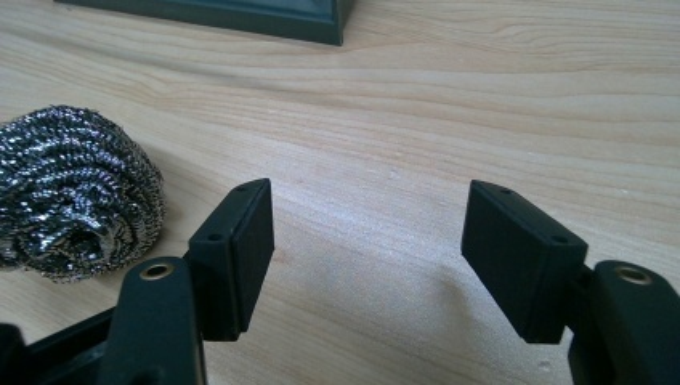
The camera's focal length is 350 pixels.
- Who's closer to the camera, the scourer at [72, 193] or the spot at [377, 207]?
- the scourer at [72, 193]
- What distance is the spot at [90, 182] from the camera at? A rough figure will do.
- 10 cm
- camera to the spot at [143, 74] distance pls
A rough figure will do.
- 19 cm
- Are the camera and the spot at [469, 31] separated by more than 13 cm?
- yes
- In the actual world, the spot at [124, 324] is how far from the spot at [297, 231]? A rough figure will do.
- 8 cm
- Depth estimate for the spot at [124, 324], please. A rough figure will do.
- 5 cm
